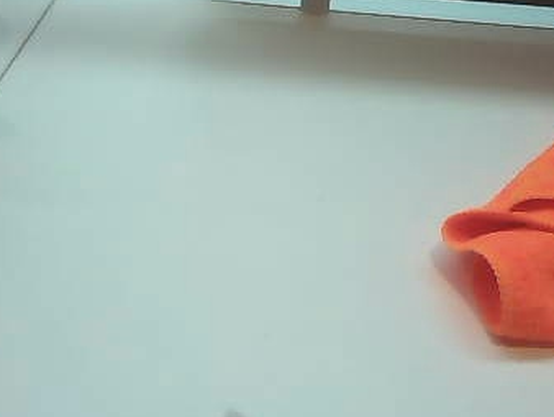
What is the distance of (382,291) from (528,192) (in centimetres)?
9.3

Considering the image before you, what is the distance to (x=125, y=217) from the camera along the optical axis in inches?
14.09

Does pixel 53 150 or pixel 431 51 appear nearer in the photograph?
pixel 53 150

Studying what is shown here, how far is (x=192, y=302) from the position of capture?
31.4cm

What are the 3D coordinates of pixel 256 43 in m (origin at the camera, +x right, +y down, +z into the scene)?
(-0.015, -0.120, 0.541)

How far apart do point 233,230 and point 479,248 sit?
115 millimetres

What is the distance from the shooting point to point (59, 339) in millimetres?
291

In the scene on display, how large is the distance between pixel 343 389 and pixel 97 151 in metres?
0.200

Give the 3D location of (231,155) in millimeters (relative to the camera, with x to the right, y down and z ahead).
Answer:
(-25, -30, 413)

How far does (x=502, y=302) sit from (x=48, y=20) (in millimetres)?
395

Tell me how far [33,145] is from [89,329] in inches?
5.78

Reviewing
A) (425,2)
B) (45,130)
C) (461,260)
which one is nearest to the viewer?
(461,260)

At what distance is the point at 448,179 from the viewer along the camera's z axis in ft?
1.350

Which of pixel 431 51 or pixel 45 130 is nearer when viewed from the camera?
pixel 45 130

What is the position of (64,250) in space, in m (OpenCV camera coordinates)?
(-0.095, 0.019, 0.335)

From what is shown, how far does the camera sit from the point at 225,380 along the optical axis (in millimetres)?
281

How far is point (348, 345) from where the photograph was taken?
0.301 metres

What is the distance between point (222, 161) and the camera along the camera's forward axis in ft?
1.337

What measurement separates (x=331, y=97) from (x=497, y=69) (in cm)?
13.9

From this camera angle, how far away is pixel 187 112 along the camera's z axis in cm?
44.8

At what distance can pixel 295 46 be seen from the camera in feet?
1.786

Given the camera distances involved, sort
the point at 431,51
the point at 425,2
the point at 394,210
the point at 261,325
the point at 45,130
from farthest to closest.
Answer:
the point at 425,2, the point at 431,51, the point at 45,130, the point at 394,210, the point at 261,325
